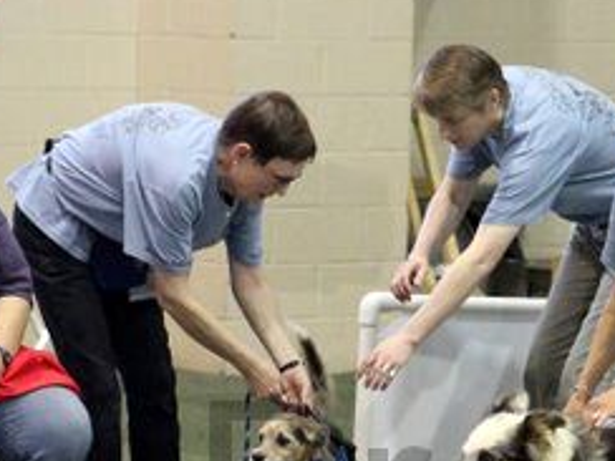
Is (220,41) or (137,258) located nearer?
(137,258)

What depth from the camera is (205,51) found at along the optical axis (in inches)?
612

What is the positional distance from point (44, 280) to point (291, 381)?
24.3 inches

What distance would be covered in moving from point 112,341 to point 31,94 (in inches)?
216

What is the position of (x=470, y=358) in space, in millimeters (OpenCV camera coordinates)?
(404, 320, 10864)

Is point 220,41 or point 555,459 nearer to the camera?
point 555,459

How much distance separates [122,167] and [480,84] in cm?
84

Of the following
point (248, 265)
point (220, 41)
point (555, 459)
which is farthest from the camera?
point (220, 41)

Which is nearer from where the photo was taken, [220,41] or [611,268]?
[611,268]

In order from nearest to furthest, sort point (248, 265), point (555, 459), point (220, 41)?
1. point (555, 459)
2. point (248, 265)
3. point (220, 41)

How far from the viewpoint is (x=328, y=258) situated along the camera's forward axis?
52.6 feet

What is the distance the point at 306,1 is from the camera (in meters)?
15.6

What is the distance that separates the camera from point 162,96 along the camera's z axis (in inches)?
620

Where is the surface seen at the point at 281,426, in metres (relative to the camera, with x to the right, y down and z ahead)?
(-0.06, 0.43, 9.63)

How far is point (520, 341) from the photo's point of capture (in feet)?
36.0

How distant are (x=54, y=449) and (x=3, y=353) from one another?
0.24 meters

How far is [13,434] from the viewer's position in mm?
9115

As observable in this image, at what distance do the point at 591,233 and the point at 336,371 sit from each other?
19.1 ft

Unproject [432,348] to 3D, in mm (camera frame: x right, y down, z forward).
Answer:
(308, 293, 10796)

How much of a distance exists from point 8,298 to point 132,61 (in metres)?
6.60

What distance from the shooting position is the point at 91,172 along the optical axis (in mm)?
9846

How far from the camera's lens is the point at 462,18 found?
1729 cm

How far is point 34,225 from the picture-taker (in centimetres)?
997
